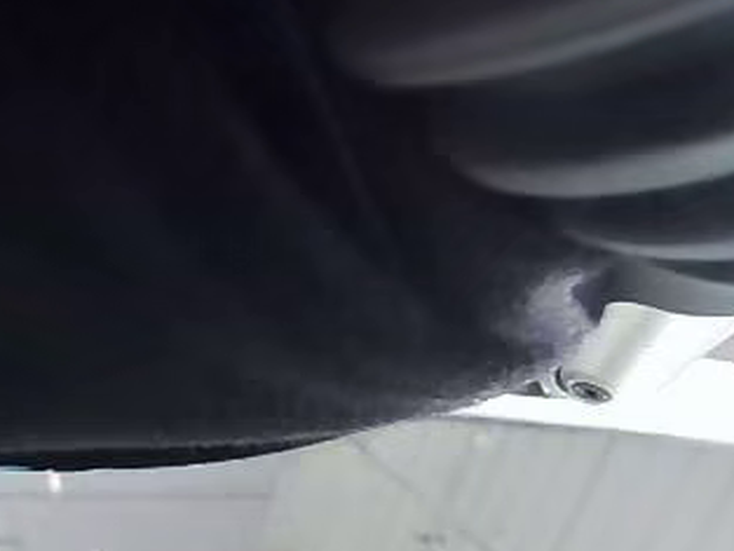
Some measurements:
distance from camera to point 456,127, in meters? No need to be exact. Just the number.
0.08
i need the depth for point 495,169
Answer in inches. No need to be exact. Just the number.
3
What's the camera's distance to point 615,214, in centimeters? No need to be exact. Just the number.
8
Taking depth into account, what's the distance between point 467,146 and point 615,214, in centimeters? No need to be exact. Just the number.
2
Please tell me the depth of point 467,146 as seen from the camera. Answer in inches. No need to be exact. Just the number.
3
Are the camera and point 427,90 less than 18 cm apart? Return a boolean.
True
